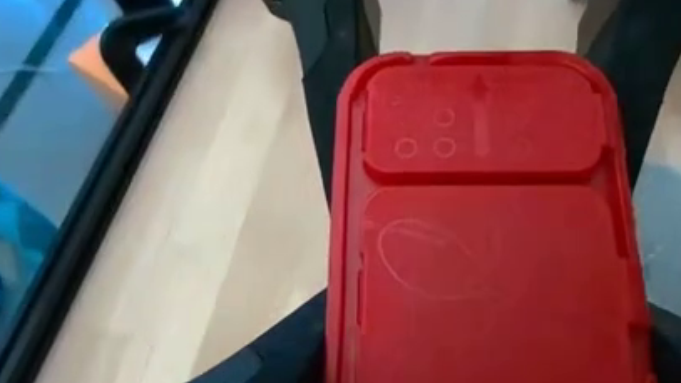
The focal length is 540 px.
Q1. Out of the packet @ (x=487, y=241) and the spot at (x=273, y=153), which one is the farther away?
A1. That would be the spot at (x=273, y=153).

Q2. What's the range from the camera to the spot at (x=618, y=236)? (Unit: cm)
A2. The camera is 7.6 cm from the spot at (x=618, y=236).

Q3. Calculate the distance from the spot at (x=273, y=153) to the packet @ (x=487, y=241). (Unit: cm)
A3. Roughly 35.2 cm in a straight line.

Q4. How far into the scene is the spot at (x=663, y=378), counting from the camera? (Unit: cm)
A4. Approximately 6.9 cm.

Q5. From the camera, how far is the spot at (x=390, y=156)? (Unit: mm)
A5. I'd say 83 mm.

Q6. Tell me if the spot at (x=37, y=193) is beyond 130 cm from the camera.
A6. Yep

